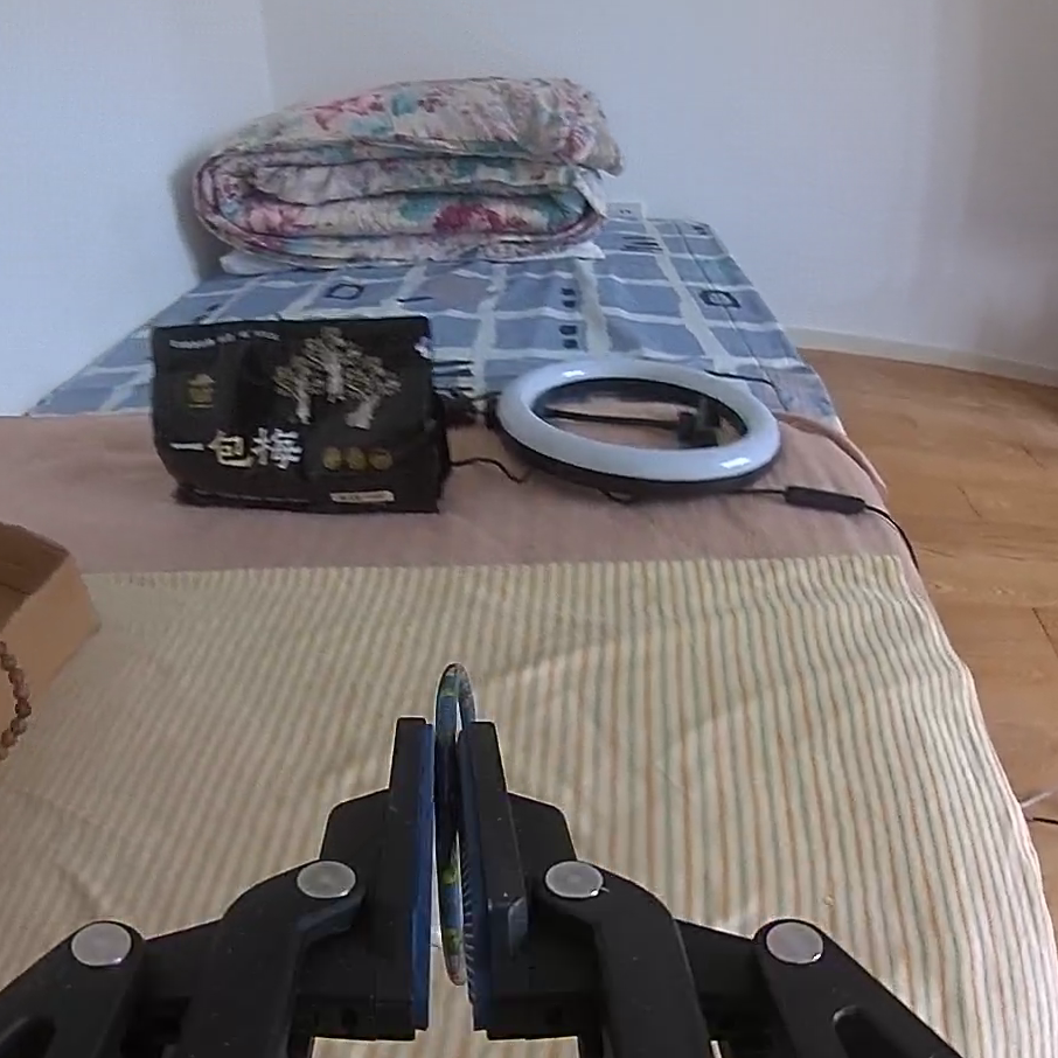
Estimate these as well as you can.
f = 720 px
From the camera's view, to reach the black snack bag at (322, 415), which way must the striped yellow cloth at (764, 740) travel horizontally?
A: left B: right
A
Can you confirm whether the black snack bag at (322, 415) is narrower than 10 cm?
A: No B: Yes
A
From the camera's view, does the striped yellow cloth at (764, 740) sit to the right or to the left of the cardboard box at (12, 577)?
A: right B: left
A
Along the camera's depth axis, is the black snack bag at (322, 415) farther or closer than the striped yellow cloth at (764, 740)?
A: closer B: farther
B
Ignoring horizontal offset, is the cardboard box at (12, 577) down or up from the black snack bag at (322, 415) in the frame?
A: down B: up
A
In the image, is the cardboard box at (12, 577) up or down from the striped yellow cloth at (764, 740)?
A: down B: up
B
